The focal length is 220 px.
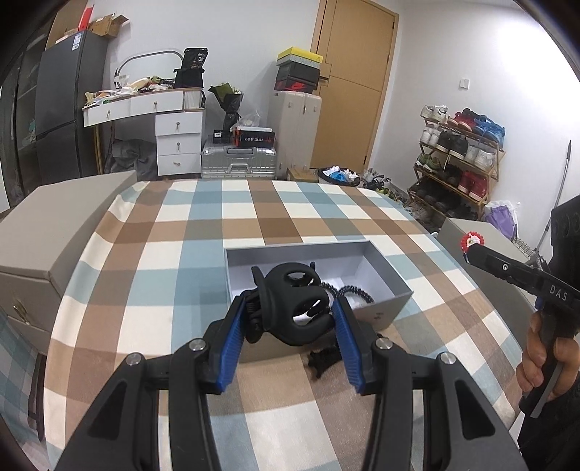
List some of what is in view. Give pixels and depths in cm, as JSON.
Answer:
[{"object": "grey box", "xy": [384, 307], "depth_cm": 20.1}]

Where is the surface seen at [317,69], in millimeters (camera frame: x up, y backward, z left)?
(1346, -1276, -202)

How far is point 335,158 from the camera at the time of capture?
218.7 cm

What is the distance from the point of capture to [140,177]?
137.4 cm

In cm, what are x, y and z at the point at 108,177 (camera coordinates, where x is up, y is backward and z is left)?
(16.5, -37.7, 43.0)

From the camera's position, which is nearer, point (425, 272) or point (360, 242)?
point (360, 242)

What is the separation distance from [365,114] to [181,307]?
2.439 meters

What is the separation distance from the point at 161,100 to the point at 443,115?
192.5 cm

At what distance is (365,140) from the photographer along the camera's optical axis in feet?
7.029

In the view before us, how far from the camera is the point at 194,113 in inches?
47.32

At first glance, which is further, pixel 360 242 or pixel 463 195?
pixel 463 195

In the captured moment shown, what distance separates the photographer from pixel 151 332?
0.190m

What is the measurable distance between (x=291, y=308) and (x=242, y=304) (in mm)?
24

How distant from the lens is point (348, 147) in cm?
214.9

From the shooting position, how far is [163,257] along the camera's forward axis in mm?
282

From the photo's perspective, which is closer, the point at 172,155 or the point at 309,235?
the point at 309,235

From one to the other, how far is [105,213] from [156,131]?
4.220ft

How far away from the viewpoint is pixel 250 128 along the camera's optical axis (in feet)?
4.047
